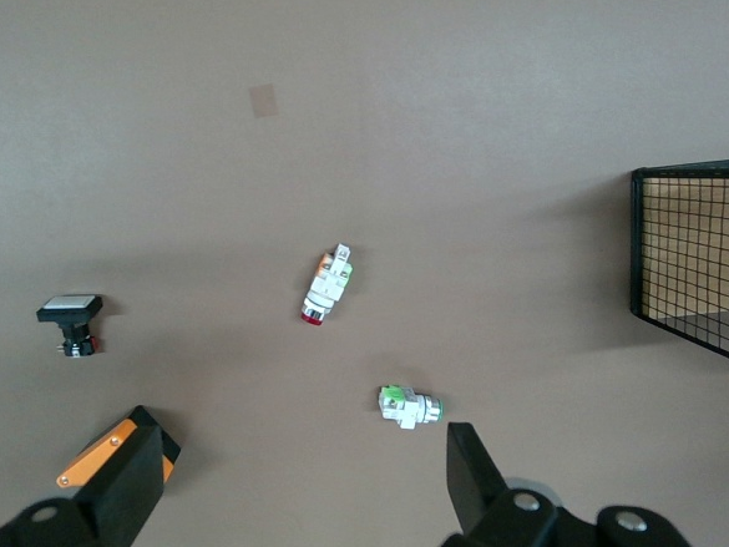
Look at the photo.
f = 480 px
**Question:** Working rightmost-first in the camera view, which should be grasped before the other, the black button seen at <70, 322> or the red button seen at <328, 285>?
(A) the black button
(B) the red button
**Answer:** B

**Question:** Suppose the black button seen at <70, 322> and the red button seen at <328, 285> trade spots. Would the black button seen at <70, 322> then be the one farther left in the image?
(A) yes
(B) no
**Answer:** B

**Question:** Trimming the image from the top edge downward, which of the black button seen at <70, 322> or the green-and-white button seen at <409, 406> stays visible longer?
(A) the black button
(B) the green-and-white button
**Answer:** B

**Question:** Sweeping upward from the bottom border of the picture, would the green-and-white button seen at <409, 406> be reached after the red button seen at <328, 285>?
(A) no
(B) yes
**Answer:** A

